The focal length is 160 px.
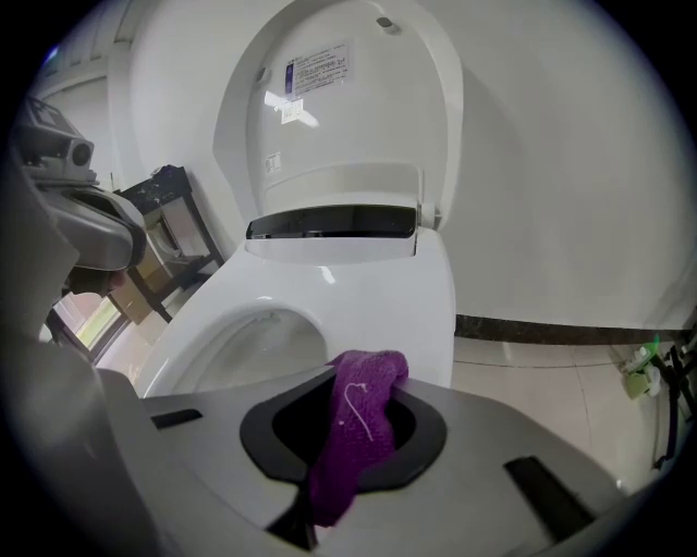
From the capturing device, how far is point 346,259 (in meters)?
0.201

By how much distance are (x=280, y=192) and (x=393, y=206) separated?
0.246 meters

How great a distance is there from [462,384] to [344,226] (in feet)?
2.016

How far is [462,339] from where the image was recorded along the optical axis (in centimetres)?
53.2

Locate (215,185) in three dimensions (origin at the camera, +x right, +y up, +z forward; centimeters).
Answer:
(-59.0, 41.2, 54.4)

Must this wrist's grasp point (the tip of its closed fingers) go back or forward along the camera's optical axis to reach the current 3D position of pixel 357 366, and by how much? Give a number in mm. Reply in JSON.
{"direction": "back", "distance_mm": 21}

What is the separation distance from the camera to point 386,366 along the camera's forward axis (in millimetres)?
85

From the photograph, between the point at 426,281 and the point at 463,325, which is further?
the point at 463,325

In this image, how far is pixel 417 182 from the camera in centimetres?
20.9

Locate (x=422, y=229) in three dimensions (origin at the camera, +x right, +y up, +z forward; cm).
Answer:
(9.3, 6.4, 19.6)

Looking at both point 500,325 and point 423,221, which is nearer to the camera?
point 423,221

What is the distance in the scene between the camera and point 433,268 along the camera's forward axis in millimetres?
155

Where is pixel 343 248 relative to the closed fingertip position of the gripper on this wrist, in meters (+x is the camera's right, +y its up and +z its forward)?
(0.000, 0.091, 0.098)

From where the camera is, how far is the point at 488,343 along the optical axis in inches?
19.62

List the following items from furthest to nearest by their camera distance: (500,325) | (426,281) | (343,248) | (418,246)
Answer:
(500,325) > (343,248) > (418,246) > (426,281)

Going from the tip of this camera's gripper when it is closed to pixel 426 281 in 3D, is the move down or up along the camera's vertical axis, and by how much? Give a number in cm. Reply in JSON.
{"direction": "up", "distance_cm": 5.1}

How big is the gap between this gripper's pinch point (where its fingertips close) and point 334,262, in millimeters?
124

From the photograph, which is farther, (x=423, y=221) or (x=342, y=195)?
(x=342, y=195)

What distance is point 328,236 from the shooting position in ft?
0.704

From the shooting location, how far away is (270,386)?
6.9 centimetres

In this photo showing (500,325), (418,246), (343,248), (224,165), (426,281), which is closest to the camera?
(426,281)

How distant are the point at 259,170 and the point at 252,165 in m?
0.023

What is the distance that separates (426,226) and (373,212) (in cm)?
7.4

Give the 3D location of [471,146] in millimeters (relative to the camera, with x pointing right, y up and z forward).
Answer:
(252, 276, 237)

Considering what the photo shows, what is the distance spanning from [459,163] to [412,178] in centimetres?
7.9

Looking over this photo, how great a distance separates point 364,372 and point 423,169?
10.04 inches

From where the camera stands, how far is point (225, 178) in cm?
26.1
